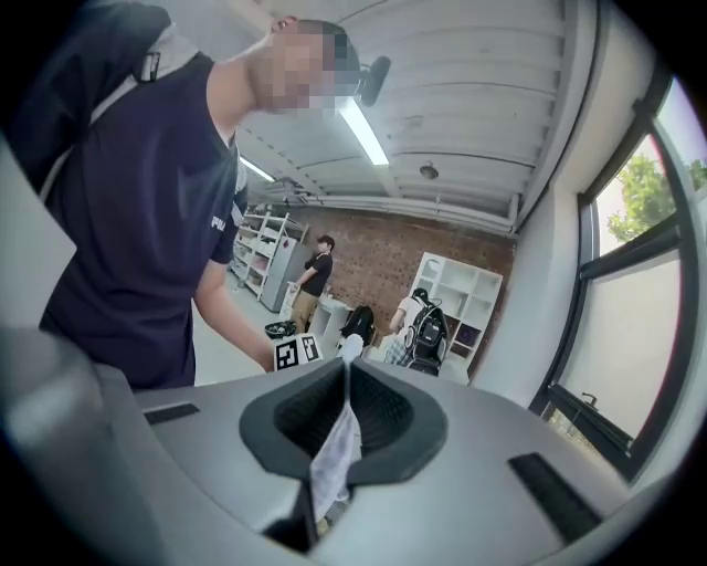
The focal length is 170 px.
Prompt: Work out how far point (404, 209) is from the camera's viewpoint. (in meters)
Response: 2.45 m.

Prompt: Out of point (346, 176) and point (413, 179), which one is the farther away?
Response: Point (346, 176).

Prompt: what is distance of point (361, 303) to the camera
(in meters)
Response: 2.83 m.

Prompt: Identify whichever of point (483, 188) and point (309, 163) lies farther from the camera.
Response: Point (309, 163).

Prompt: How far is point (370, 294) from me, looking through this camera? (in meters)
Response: 2.77 m.

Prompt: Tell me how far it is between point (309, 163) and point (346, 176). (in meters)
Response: 0.72 m.

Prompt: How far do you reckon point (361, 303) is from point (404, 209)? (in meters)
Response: 1.69 m.

